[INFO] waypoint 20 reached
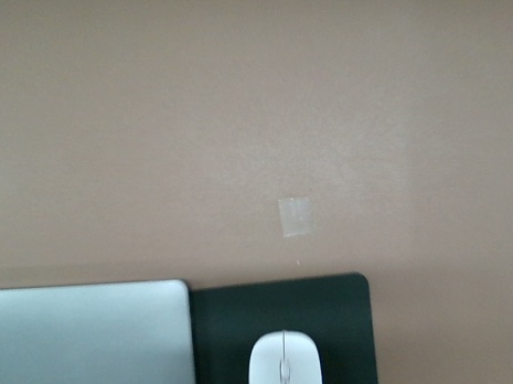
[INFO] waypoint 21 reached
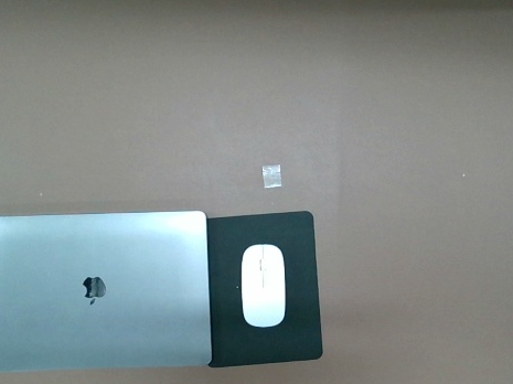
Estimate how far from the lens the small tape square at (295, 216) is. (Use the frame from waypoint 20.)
13.6 in.

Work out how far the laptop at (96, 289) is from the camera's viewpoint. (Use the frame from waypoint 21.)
22.5 in.

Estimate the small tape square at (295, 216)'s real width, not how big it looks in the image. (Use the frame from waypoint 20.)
1.0 in.

